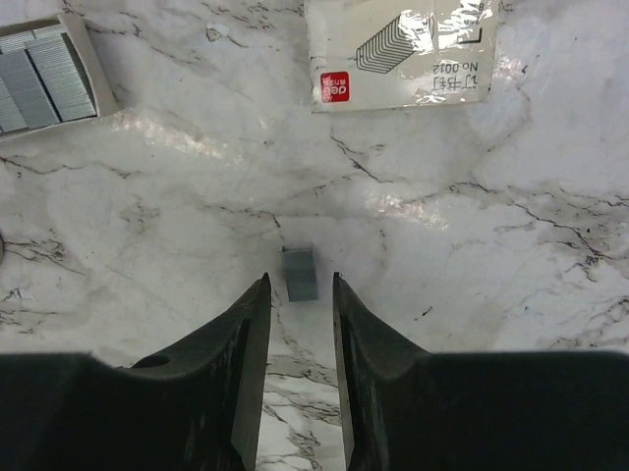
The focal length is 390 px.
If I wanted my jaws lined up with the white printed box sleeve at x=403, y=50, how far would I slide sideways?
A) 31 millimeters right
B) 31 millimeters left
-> A
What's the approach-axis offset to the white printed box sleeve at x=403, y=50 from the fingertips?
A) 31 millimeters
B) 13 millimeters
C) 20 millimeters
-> A
